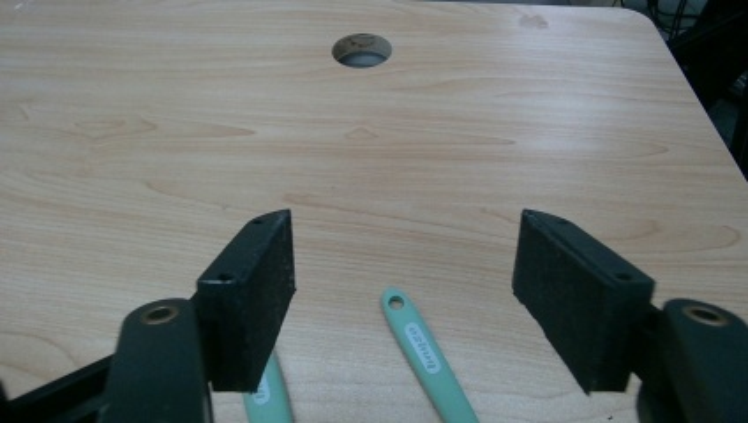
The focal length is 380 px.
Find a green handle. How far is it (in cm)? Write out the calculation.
Position in the image: (427, 358)
Edge pixels: (412, 367), (440, 352)
Size in the image = √((440 − 412)² + (367 − 352)²) = 32 px
Real size ≈ 1.4 cm
Depth = focal length × real size ÷ size in the image = 380 × 1.4 ÷ 32 = 16.6 cm
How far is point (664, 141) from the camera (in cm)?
25.1
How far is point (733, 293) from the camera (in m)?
0.191
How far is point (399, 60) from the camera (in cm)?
30.6
